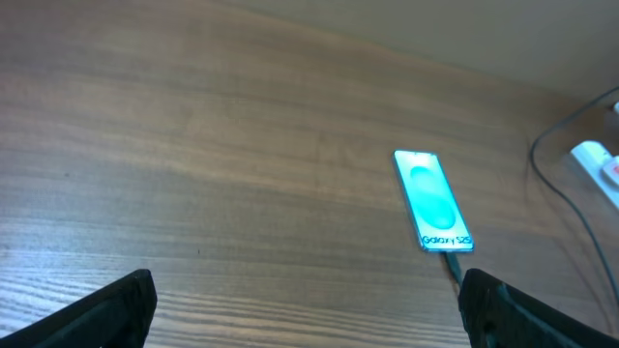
1. From this vantage point, how far off is the phone (cm)? Answer in a sentence.
From the viewpoint of this photo, the phone is 38.8 cm away.
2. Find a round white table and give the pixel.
This photo doesn't show any round white table.
3. Find a wooden table. Give the pixel, then the depth in cm.
<193, 145>, 35.4 cm
